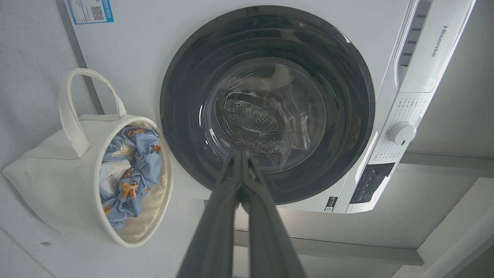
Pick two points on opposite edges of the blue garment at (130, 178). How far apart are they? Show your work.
Physical span ≈ 20.9 cm
Edge pixels: (127, 218), (134, 127)
Span in the image = √((134 − 127)² + (218 − 127)²) = 91 px
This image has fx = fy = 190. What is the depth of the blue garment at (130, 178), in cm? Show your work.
Distance from the camera = focal length × physical span / span in the image = 190 × 20.9 / 91 = 43.6 cm
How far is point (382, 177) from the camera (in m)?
0.531
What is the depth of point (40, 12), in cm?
36.1
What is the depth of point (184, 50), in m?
0.378
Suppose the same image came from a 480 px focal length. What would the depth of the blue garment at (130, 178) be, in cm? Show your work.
Distance from the camera = focal length × physical span / span in the image = 480 × 20.9 / 91 = 110.2 cm
